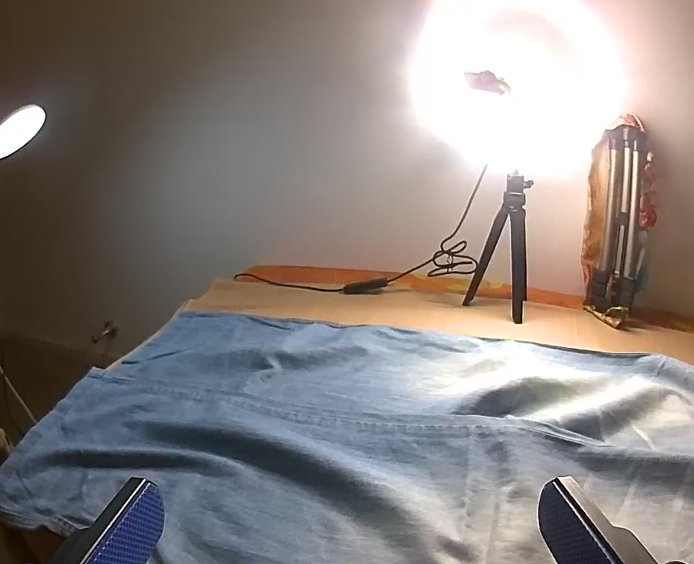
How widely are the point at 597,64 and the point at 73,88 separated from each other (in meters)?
1.05

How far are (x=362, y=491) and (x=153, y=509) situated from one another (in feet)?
0.77

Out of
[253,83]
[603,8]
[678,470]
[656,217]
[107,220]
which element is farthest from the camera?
[107,220]

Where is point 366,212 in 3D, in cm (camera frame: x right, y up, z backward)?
(3.2, 11.7, -74.8)

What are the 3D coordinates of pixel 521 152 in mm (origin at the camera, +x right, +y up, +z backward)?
(231, 181, -556)

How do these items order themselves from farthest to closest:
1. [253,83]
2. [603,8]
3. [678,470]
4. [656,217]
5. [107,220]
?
[107,220] > [253,83] > [656,217] > [603,8] > [678,470]

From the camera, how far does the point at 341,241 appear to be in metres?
0.78

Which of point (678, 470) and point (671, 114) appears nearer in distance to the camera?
point (678, 470)

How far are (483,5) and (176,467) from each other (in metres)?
0.62

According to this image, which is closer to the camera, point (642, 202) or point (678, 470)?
point (678, 470)

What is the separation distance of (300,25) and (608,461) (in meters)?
0.74

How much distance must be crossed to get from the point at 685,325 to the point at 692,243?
139 mm

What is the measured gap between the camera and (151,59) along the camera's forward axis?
29.95 inches

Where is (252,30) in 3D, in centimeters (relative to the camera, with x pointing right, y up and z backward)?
(-16.4, 44.9, -68.9)

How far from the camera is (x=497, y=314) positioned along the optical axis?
2.006 feet

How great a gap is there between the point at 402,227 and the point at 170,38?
587 millimetres

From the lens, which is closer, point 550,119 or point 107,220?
point 550,119

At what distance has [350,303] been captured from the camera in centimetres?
65.3

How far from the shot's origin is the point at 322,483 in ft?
1.03

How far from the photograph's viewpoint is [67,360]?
111.1cm

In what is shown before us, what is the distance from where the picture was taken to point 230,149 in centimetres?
77.9

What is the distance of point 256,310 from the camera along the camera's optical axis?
644 mm

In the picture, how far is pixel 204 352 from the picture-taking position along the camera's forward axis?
0.52 metres
